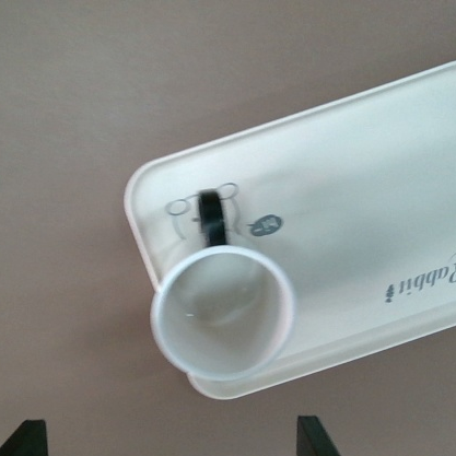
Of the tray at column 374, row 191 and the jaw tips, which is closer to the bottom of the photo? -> The jaw tips are closer to the bottom edge than the tray at column 374, row 191.
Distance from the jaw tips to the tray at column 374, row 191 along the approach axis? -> 0.198 meters.
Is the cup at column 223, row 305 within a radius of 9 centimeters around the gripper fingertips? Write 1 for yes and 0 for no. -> 0
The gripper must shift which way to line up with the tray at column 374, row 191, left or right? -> Pretty sure it's right.
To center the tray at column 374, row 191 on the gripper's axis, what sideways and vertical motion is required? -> Move the gripper 0.154 meters to the right and 0.108 meters up.
